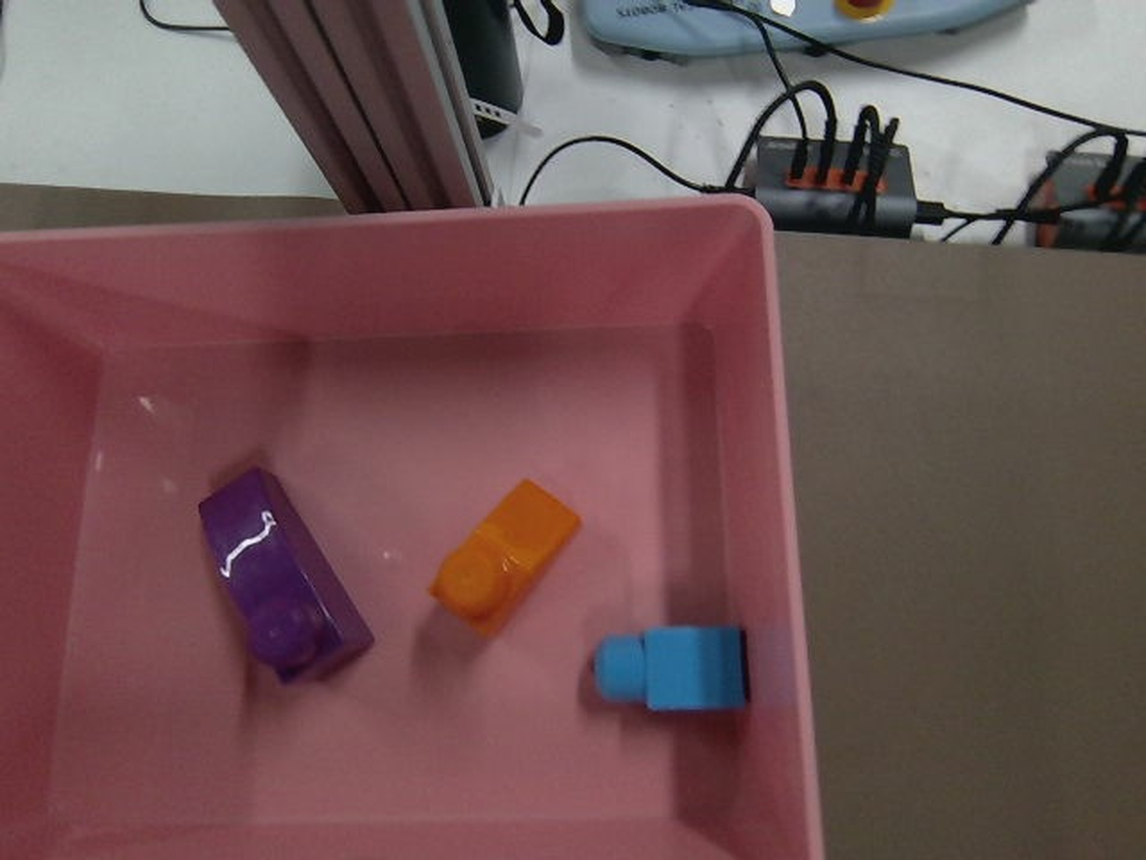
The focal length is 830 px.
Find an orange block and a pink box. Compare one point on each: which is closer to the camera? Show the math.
Orange block: at (491, 572), depth ≈ 33.3 cm
Pink box: at (407, 366), depth ≈ 39.9 cm
Comparison: 33.3 < 39.9
Answer: orange block
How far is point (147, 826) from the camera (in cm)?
35.3
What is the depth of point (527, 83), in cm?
55.9
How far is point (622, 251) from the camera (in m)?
0.33
